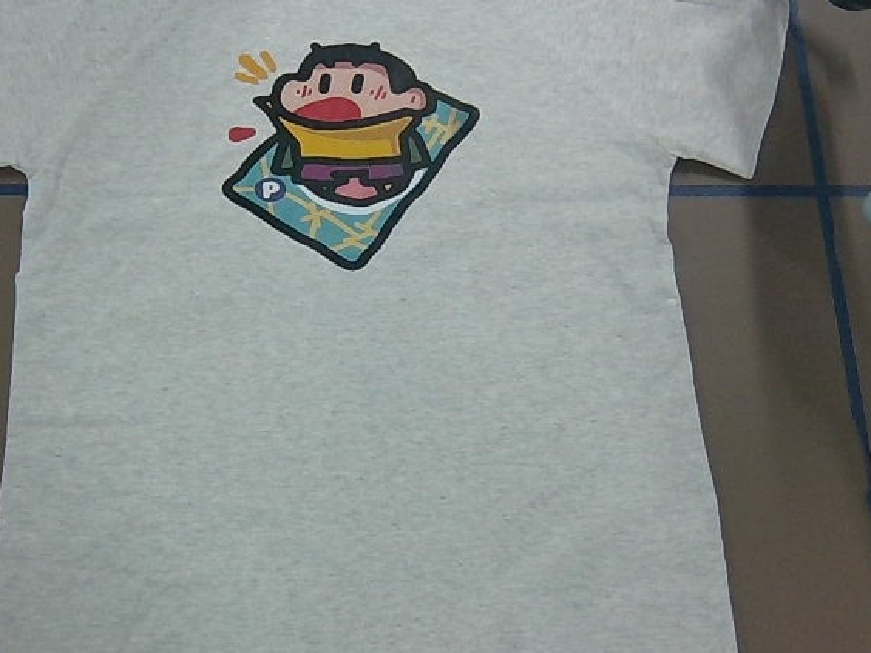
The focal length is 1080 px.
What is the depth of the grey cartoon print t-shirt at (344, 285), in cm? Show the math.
Edge pixels: (11, 294), (676, 276)
Physical size ≈ 53.0 cm
Size in the image = sqrt((676 - 11)^2 + (294 - 276)^2) = 665 px
Depth = focal length * physical size / size in the image = 1080 * 53.0 / 665 = 86.1 cm
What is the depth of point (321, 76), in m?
0.932
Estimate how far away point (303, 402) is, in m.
0.829
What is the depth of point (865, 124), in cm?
92.9
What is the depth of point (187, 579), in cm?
78.4
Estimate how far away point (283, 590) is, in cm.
78.1
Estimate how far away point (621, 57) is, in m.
0.943
